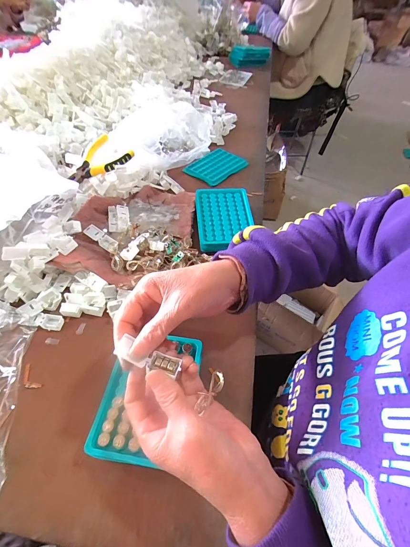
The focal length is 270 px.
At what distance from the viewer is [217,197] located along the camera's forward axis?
0.51m

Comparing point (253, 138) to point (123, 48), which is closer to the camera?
point (253, 138)

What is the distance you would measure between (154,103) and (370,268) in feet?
2.11

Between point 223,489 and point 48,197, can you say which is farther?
point 48,197

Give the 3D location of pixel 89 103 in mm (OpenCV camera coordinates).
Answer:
(-316, -465, 741)

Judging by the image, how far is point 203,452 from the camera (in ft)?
0.62

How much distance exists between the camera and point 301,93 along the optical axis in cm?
151.8

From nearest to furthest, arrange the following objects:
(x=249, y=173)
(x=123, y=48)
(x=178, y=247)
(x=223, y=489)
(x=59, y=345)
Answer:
(x=223, y=489)
(x=59, y=345)
(x=178, y=247)
(x=249, y=173)
(x=123, y=48)

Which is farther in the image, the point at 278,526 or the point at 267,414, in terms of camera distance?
the point at 267,414

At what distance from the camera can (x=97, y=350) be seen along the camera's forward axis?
35.4 cm

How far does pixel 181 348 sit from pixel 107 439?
0.12 meters

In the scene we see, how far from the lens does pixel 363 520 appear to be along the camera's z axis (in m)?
0.17

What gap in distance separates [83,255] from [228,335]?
0.803 ft

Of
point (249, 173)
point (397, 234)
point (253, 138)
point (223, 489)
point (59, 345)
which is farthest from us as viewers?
point (253, 138)

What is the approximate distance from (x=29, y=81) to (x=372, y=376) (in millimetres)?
908

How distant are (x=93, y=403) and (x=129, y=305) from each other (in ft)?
0.54

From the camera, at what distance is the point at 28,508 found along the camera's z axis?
0.848 feet

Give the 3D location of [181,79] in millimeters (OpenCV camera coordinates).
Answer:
(-79, -661, 920)

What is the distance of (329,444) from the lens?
22.1 centimetres

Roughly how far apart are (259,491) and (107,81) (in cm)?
93.8

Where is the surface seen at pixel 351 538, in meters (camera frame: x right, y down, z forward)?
(0.094, 0.170, 0.173)

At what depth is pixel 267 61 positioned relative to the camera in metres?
1.16

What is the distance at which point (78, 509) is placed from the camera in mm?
260
